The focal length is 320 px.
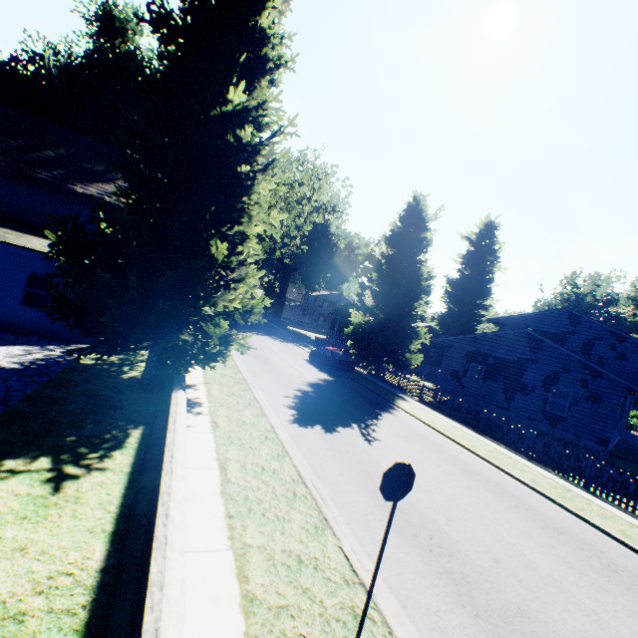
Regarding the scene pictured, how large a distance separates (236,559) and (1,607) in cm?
259

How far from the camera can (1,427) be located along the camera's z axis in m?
6.54

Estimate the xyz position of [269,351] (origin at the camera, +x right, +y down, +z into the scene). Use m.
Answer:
(-4.02, 2.64, 26.02)

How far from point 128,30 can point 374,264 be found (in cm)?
4009

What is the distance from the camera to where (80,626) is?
11.3 feet

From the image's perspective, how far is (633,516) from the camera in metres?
10.9

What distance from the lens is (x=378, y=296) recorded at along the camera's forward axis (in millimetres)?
26078

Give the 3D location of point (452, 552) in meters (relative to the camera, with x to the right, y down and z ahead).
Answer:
(2.69, 4.72, 6.44)

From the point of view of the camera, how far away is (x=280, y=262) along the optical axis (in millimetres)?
60438

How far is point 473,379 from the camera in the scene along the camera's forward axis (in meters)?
29.4

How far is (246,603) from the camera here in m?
4.10

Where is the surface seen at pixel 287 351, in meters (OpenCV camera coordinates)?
(-2.84, 2.93, 28.84)

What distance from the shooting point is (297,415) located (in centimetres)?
1227

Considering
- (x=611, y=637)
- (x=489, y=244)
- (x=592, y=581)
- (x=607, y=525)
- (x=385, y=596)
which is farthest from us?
(x=489, y=244)

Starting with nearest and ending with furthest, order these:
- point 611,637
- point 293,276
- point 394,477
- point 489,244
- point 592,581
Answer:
point 394,477, point 611,637, point 592,581, point 489,244, point 293,276

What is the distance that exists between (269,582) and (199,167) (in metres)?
11.3

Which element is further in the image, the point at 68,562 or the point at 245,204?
the point at 245,204

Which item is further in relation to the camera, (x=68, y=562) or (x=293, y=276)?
(x=293, y=276)

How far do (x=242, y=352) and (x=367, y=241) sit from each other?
43972 mm

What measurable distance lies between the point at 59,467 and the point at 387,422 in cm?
1199

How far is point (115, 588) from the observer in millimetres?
3920

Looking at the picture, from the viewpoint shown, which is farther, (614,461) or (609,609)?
(614,461)

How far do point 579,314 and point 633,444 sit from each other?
406 inches
